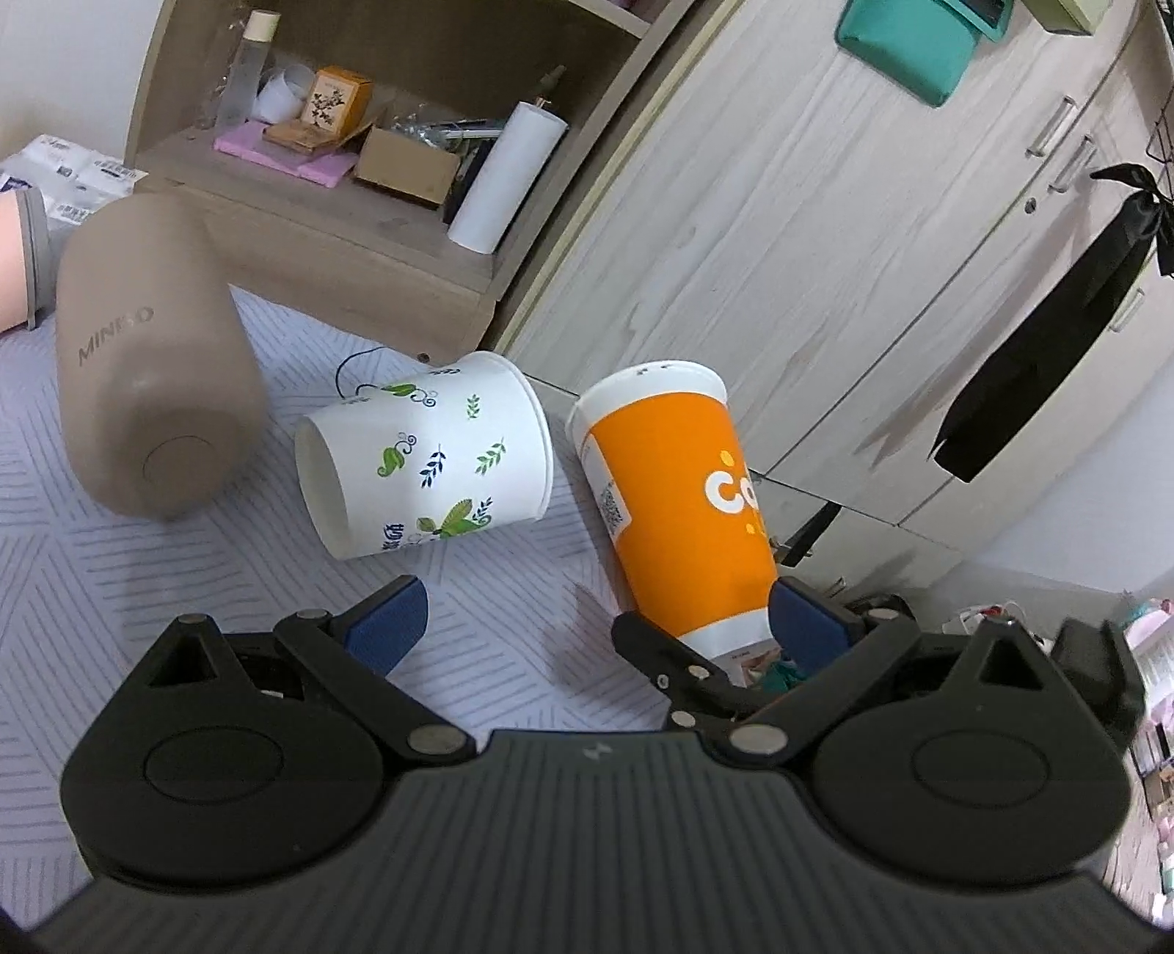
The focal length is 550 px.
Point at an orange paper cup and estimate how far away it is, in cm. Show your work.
Position in the image: (654, 435)
Edges: (616, 548), (754, 492)
Apparent size = sqrt((754 - 616)^2 + (548 - 492)^2) = 149 px
Real size: about 6.8 cm
Distance = focal length * real size / apparent size = 550 * 6.8 / 149 = 25.1 cm
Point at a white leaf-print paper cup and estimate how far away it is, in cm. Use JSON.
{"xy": [442, 452], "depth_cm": 17.7}
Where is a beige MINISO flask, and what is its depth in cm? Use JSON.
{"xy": [165, 402], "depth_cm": 11.7}
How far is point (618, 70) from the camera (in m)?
0.409
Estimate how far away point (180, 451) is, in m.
0.130
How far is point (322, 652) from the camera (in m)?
0.079
